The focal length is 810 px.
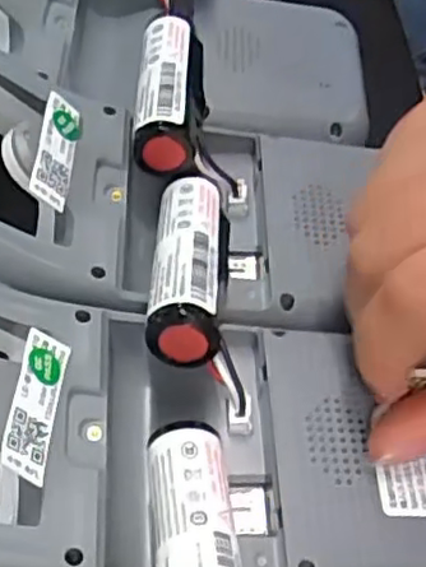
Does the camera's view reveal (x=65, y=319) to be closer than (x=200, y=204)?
Yes

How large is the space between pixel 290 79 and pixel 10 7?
0.320 ft

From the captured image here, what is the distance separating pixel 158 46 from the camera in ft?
0.86

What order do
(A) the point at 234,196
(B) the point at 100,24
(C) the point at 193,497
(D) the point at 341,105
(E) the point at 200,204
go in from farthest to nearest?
1. (B) the point at 100,24
2. (D) the point at 341,105
3. (A) the point at 234,196
4. (E) the point at 200,204
5. (C) the point at 193,497

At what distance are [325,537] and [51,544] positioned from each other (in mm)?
65

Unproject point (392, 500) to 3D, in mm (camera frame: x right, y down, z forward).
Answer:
(44, 54, 201)

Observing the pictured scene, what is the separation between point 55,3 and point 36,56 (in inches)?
1.15

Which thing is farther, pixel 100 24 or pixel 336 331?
pixel 100 24

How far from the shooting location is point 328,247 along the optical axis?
0.24m

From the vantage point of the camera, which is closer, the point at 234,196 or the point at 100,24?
the point at 234,196

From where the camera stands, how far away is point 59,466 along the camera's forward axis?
0.18m

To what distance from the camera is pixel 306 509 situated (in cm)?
19.6

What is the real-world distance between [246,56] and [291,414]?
0.14 meters

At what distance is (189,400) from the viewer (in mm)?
225

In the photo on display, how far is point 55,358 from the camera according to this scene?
19.7 cm

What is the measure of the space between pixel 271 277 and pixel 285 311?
1.1cm

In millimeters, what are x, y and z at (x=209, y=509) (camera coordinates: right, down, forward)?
(-1, 49, 174)

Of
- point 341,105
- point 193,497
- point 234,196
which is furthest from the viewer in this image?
point 341,105

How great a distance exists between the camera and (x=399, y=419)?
20.1 cm

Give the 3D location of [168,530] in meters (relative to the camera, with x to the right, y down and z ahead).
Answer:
(-0.009, 0.053, 0.171)

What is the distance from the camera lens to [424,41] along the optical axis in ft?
1.99

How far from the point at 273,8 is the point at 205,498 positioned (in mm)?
205

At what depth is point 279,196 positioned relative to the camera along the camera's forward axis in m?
0.26
